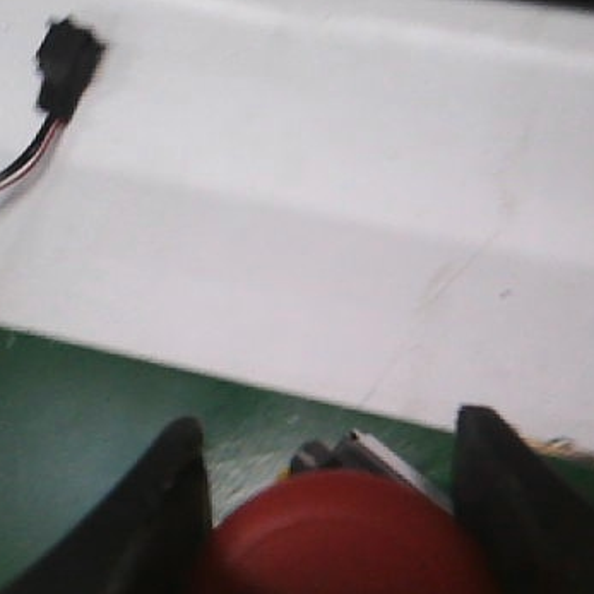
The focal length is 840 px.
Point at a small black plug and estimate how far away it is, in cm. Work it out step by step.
Pixel: (67, 55)
Edges: (42, 108), (83, 27)
Span in the image = √((83 - 42)² + (108 - 27)²) = 91 px
Real span ≈ 3.7 cm
Depth = focal length · real span / span in the image = 840 · 3.7 / 91 = 34.2 cm
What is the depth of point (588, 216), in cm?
30.7
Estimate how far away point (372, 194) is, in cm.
32.1
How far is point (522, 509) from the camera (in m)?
0.084
